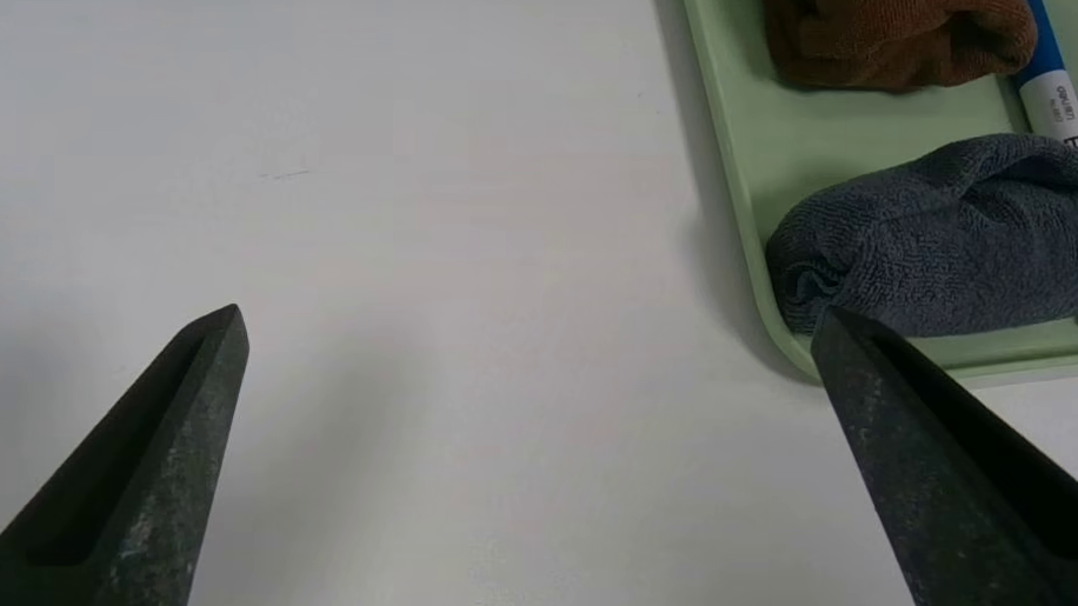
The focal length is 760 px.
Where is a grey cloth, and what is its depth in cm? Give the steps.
Location: (969, 237)
Edge pixels: (946, 145), (984, 332)
Apparent size = √((984 - 946)² + (332 - 145)²) = 191 px
Actual size ≈ 5.9 cm
Distance from the camera = focal length · actual size / apparent size = 760 · 5.9 / 191 = 23.5 cm
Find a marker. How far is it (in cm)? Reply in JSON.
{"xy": [1057, 95], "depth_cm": 28.8}
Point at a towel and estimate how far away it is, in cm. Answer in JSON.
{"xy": [892, 5], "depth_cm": 24.4}
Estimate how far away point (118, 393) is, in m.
0.225
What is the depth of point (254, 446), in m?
0.227
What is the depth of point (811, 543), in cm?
24.5
